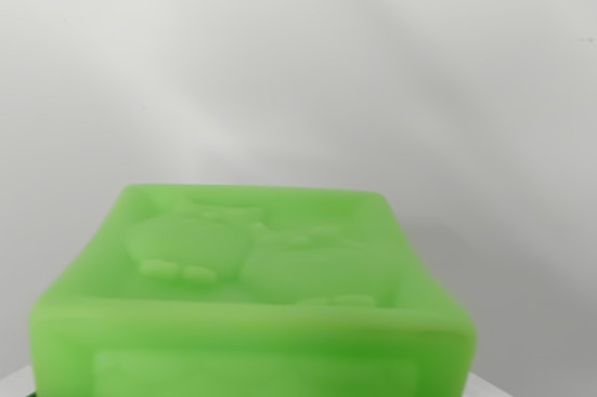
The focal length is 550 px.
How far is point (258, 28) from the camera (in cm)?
16.0
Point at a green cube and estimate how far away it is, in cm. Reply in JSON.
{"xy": [226, 316], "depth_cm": 7.0}
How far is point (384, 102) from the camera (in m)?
0.17
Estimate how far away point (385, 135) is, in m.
0.17
